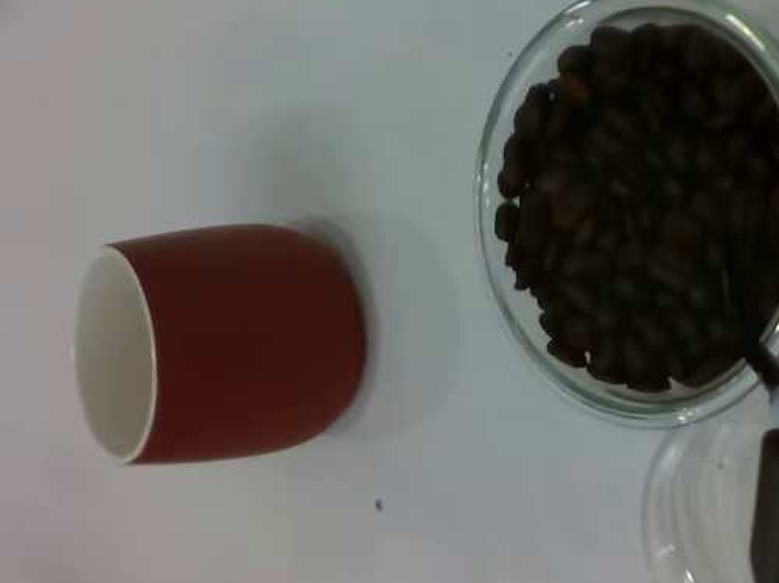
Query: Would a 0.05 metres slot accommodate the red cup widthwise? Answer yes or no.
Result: No
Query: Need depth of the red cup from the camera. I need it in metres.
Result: About 0.331 metres
